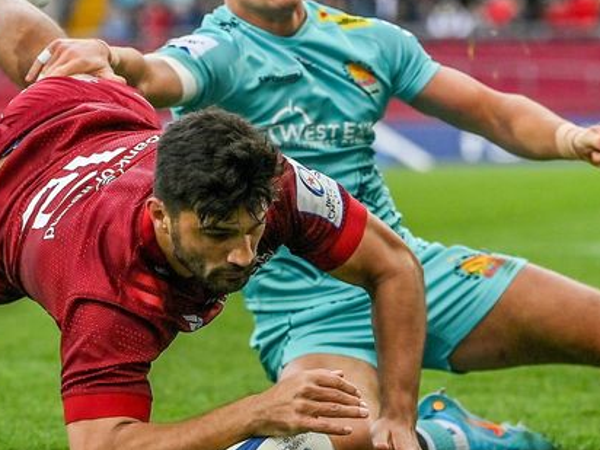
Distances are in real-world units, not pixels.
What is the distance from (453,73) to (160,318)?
3.66 metres

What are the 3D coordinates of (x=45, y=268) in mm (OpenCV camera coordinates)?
(-715, 123, 9930)

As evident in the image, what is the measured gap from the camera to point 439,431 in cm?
1246

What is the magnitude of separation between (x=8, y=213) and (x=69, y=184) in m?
0.35

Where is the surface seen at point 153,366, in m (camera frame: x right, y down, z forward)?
(-0.72, 0.69, 17.27)

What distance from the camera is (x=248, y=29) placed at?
12.8m

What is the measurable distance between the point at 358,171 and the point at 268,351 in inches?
30.7

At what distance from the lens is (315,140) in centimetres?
1273

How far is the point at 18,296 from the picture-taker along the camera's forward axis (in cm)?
1126

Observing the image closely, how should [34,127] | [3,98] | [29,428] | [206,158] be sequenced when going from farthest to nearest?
[3,98]
[29,428]
[34,127]
[206,158]

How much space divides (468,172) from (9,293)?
1417 inches

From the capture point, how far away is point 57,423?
14.0 m

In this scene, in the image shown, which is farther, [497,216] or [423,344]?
[497,216]

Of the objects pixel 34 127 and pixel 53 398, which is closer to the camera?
pixel 34 127

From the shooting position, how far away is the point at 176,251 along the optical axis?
921cm

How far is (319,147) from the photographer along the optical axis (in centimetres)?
1274

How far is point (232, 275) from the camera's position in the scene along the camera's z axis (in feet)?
30.2

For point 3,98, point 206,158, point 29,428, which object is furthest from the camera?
point 3,98

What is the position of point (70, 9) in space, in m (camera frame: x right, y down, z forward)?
(-3.75, -3.52, 57.69)

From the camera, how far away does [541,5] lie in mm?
54929

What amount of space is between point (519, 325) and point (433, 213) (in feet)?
72.3

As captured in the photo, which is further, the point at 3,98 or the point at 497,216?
the point at 3,98

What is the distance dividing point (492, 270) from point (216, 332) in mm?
7744
